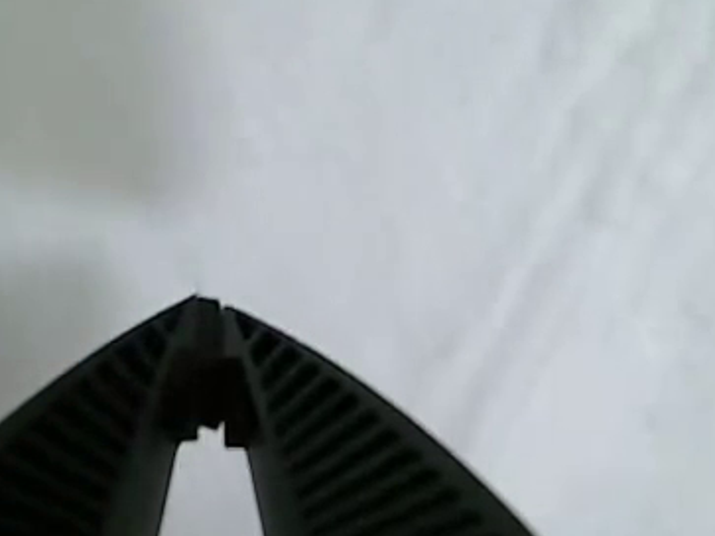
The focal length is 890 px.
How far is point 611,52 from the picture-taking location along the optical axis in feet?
0.435

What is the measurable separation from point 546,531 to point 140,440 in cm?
8.9

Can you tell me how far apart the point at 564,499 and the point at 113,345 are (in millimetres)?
87

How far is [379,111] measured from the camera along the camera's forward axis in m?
0.133

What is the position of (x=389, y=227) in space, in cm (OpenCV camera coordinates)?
(0.5, -0.6, 14.1)

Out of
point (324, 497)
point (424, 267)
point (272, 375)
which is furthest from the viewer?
point (424, 267)

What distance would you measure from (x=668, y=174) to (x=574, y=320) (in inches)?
1.07

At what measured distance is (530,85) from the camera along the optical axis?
0.438ft

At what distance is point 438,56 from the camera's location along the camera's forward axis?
131 mm

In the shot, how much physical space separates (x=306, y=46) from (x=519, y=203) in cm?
4.1

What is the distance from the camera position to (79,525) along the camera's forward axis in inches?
3.45

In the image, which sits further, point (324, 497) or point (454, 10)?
point (454, 10)

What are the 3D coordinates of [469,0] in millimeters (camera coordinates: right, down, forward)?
(16, -38, 128)

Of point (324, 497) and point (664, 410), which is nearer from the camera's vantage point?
point (324, 497)

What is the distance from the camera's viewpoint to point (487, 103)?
0.134 m

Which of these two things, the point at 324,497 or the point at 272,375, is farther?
the point at 272,375

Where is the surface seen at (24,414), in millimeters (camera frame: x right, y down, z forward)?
(-38, 17, 101)

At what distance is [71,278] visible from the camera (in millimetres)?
140

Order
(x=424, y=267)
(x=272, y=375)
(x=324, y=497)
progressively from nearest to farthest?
(x=324, y=497) < (x=272, y=375) < (x=424, y=267)

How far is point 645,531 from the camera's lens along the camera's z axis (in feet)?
0.545

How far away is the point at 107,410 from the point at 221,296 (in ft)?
0.134

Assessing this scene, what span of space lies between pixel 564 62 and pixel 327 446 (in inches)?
2.67

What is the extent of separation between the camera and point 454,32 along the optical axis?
12.9 cm
